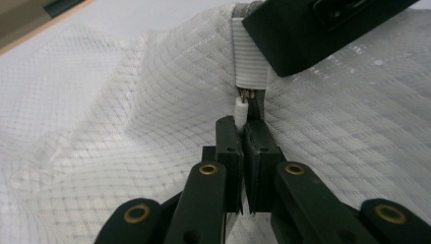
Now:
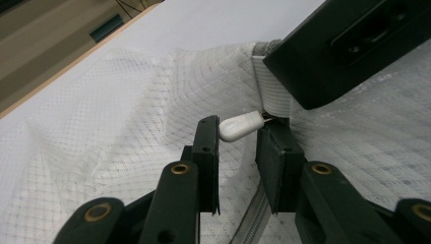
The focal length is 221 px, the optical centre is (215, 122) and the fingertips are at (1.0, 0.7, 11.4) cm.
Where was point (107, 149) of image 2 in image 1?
[67, 135]
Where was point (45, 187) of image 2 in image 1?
out of view
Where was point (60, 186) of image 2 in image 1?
[8, 174]
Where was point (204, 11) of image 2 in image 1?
out of view
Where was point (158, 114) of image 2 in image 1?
[126, 98]
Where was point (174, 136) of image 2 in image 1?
[138, 121]
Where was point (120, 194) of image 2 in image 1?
[84, 182]
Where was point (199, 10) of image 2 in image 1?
out of view
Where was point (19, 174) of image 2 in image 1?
out of view
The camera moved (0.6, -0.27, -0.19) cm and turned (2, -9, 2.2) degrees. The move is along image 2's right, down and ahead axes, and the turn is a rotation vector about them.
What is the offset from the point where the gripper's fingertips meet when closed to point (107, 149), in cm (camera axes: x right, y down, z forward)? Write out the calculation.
In image 1: (67, 135)
Lens distortion: small
Corrected for the turn = (67, 135) rotated by (-2, 9, -2.2) degrees = (113, 146)
Shift in x = 113 - 107 = 6 px, too small to triangulate
Depth ≈ 18.0 cm
Right of the camera = (x - centre x) * depth / focal length = (107 - 215) * 18.0 / 221 = -8.8 cm
Down from the camera = (y - centre y) * depth / focal length = (149 - 122) * 18.0 / 221 = 2.2 cm
From the fingertips = (right, down, depth) - fingertips = (-8.8, 2.2, 18.0) - (1.0, 0.7, 11.4) = (-9.8, 1.5, 6.6) cm
Between the fingers? no
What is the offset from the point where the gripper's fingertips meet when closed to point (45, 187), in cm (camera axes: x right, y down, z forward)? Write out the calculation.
In image 1: out of view, so can't triangulate
Depth ≈ 17.6 cm
Right of the camera ≈ -13.7 cm
Down from the camera ≈ 5.3 cm
From the fingertips = (right, down, depth) - fingertips = (-13.7, 5.3, 17.6) - (1.0, 0.7, 11.4) = (-14.7, 4.6, 6.2) cm
Between the fingers? no
